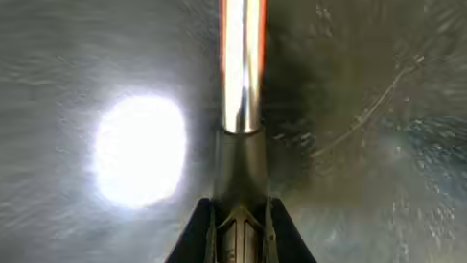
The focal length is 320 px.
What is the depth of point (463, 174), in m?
0.112
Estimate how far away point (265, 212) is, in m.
0.091
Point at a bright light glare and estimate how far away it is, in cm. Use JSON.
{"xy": [140, 148], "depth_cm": 11.3}
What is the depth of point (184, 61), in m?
0.106
